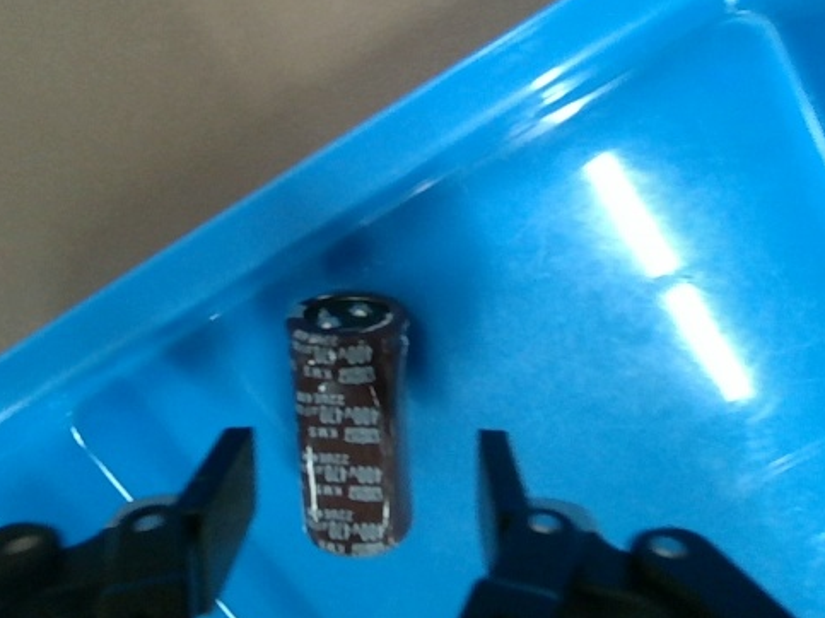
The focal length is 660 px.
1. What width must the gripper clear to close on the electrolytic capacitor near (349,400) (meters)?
Roughly 0.025 meters.
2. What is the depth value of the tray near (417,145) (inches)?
Roughly 5.2 inches.
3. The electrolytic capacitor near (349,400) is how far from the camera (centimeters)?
Roughly 15.1 centimeters.
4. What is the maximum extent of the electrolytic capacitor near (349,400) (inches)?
Roughly 2.7 inches.
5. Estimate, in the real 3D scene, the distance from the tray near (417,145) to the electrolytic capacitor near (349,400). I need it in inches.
Roughly 2.4 inches.
